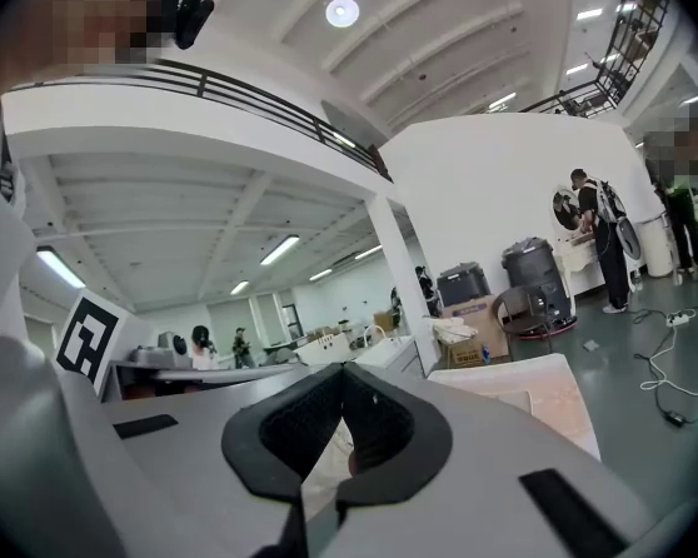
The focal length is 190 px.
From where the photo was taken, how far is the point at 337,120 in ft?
12.595

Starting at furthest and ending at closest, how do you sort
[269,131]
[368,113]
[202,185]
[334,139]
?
[368,113] → [334,139] → [202,185] → [269,131]

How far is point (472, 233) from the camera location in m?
2.385

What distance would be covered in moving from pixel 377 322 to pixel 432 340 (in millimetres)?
3606

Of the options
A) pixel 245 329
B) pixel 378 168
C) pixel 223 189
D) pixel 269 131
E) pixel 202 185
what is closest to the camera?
pixel 269 131

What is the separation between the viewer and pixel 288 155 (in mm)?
1273

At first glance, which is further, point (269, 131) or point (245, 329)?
point (245, 329)

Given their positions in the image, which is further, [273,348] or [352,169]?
[273,348]

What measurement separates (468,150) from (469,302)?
7.268ft

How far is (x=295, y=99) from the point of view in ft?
7.017

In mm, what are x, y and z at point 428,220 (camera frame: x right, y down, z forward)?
(1244, -900, 2763)

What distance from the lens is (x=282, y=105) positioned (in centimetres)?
176.1

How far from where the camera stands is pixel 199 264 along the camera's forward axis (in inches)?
111.80

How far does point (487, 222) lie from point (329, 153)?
2.235 metres

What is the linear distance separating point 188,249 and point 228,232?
856 mm

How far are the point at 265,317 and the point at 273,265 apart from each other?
6.548 ft

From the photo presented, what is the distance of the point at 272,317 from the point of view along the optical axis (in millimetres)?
5574

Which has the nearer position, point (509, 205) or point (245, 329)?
point (509, 205)

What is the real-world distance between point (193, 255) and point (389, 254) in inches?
118.91

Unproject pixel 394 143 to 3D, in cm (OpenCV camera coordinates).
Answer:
(83.7, -241.0, 288.4)

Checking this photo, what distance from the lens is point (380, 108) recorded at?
438.3 centimetres

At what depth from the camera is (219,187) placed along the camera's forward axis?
59.19 inches

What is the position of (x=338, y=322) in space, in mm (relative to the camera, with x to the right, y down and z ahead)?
(-331, 1374, 5904)
